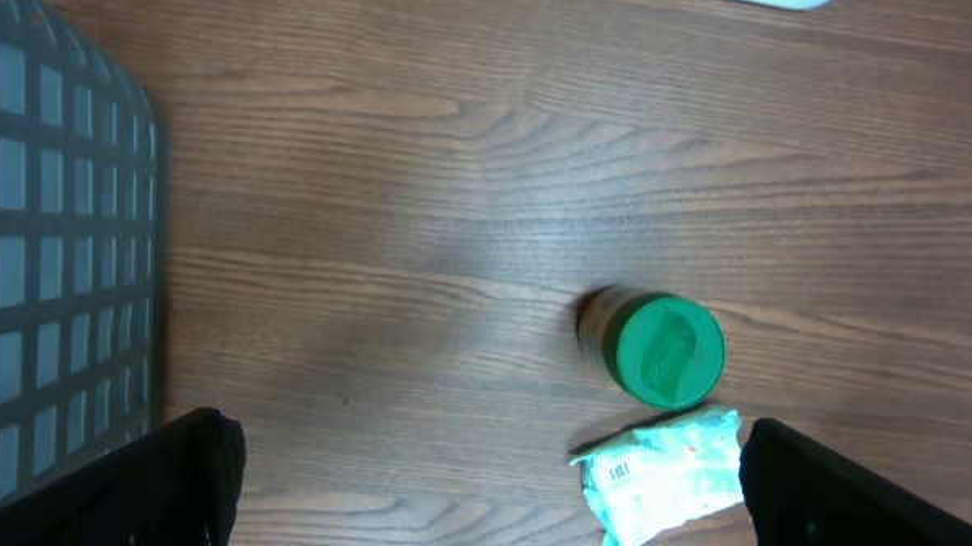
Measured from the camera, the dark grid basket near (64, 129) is 0.226 m away.
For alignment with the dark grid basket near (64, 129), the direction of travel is left.
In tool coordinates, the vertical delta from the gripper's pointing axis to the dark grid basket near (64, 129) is 0.021 m up.
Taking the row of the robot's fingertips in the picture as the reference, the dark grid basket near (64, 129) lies above it.
